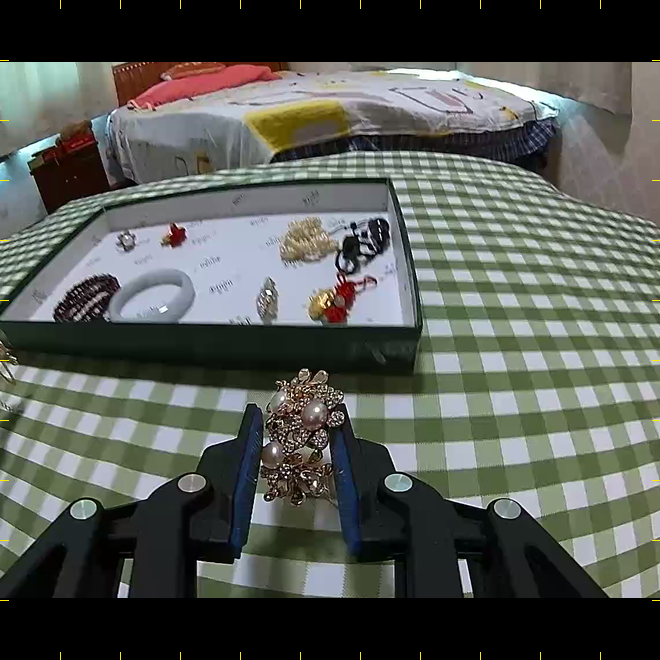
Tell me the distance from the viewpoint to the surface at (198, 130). Approx. 687 mm.
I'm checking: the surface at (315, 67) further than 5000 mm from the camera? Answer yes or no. No.
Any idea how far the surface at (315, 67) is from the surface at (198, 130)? Approx. 2120 mm.
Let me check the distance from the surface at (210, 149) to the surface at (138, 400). Approx. 678 mm.
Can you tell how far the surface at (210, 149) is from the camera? Approx. 681 mm.
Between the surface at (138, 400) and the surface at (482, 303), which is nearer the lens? The surface at (138, 400).
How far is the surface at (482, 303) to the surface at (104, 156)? Approx. 2553 mm.
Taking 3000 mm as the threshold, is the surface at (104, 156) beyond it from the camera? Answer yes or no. No.
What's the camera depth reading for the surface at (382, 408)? Approx. 176 mm.
